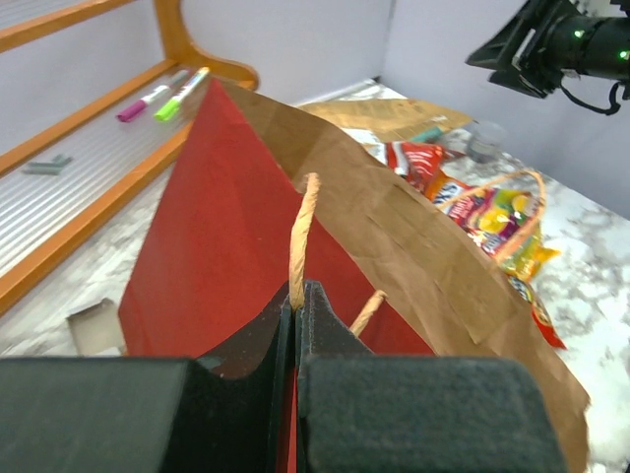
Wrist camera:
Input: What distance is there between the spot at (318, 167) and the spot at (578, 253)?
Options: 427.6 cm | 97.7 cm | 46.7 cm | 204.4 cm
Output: 46.7 cm
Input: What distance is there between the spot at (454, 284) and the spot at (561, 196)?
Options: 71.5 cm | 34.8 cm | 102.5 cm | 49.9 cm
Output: 49.9 cm
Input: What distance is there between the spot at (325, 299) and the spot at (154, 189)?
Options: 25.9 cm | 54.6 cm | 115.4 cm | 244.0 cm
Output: 54.6 cm
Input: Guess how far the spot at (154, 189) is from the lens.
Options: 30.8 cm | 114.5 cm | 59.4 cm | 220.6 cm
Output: 59.4 cm
